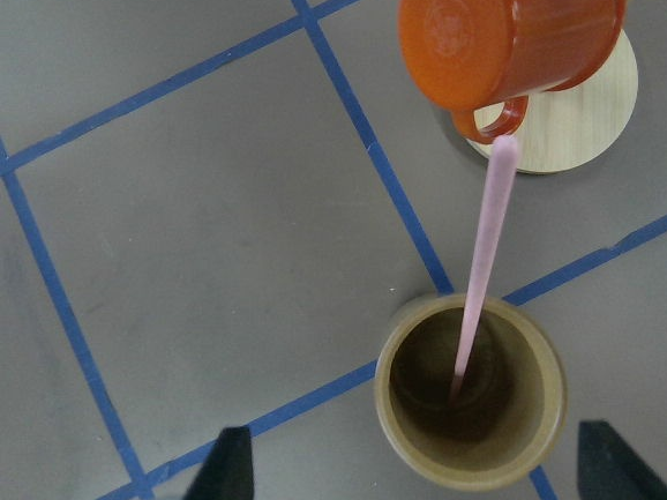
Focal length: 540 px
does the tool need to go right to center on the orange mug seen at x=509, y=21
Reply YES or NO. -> YES
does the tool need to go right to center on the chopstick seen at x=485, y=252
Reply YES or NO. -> YES
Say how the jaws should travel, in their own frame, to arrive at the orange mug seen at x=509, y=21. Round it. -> 4 cm to the right, 13 cm up, 5 cm forward
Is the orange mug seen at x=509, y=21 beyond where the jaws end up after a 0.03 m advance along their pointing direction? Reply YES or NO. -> YES
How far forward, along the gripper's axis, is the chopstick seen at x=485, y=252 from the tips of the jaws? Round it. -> 4 cm
